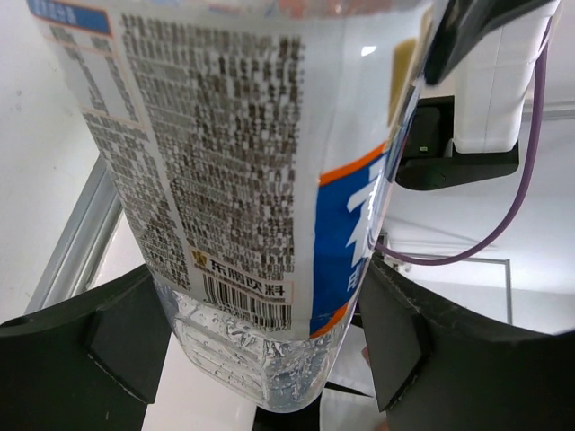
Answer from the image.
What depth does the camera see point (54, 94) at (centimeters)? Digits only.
39.0
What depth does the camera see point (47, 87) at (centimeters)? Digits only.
38.2
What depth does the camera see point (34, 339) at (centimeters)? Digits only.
6.1
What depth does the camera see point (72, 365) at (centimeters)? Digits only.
7.2
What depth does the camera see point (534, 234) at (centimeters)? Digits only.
177.5
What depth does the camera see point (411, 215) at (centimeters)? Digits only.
221.5
